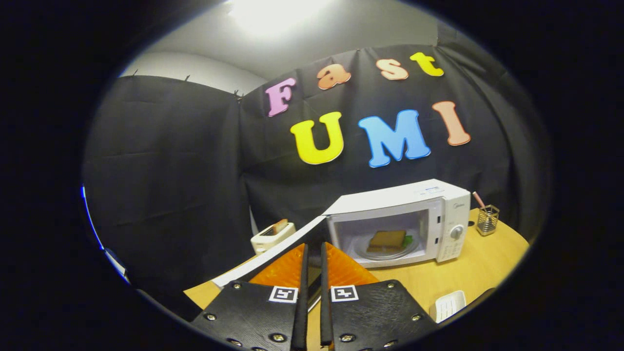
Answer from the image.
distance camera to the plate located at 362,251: 19 inches.
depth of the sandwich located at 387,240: 18 inches.
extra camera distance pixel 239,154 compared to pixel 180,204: 17 inches.
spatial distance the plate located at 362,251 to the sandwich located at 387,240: 4 inches.
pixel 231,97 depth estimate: 41 inches.
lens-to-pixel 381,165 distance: 29 inches.
